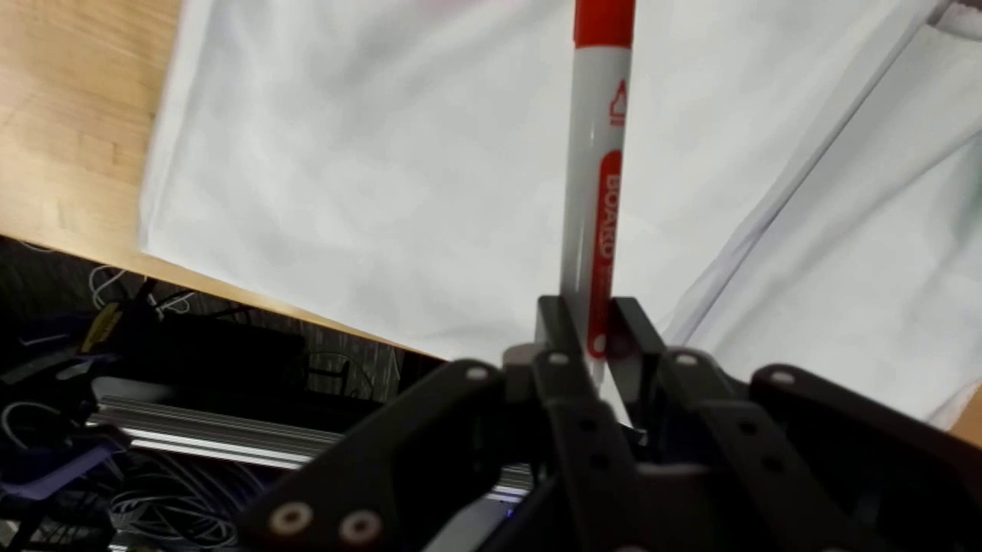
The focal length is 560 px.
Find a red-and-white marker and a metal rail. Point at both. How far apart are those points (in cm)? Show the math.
Red-and-white marker: at (594, 185), depth ~ 15.0 cm
Metal rail: at (222, 451), depth ~ 45.5 cm
Gap across the image ~ 29.6 cm
Depth gap = 45.5 - 15.0 = 30.5 cm
Straight-line distance = sqrt(gap across the image**2 + depth gap**2) = sqrt(29.6**2 + 30.5**2) = 42.5 cm
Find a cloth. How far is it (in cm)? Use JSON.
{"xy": [369, 191], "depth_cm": 29.0}
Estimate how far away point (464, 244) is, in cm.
31.3
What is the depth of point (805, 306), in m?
0.332
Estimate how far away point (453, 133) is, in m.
0.266
